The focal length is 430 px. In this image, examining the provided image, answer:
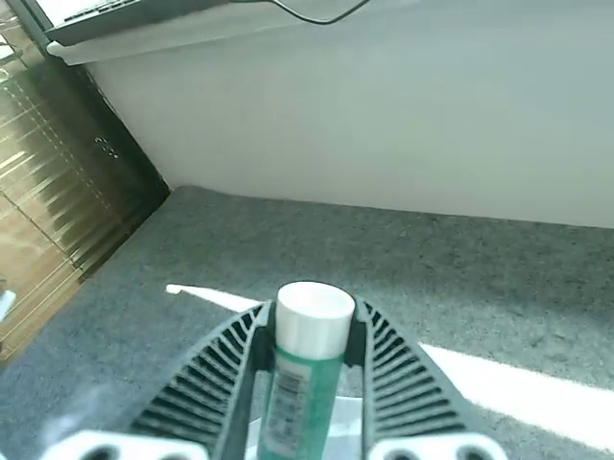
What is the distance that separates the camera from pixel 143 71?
0.576 meters

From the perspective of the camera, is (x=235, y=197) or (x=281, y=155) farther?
(x=235, y=197)

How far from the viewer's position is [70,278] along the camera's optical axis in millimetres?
691

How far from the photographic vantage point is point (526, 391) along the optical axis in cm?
33.6

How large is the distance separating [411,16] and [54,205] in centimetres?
58.3

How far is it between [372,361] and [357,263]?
0.389 m

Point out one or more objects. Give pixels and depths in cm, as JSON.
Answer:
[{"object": "dark cabinet", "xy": [59, 191], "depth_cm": 66.2}, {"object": "green glue stick", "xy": [304, 368], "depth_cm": 11.8}, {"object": "white wall", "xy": [403, 114], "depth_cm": 42.9}]

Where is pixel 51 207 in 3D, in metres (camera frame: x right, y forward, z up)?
(-0.404, 0.657, 0.035)

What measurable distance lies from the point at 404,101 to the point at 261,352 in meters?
0.352

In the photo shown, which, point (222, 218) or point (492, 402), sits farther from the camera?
point (222, 218)

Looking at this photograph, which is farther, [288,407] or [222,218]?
[222,218]

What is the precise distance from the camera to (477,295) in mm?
409

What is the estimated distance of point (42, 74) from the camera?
0.615 m

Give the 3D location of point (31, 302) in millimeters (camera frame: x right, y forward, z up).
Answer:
(-427, 644, -107)

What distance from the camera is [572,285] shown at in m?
0.384

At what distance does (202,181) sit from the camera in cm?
71.3

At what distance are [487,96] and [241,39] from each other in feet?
0.837

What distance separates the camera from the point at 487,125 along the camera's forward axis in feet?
1.295
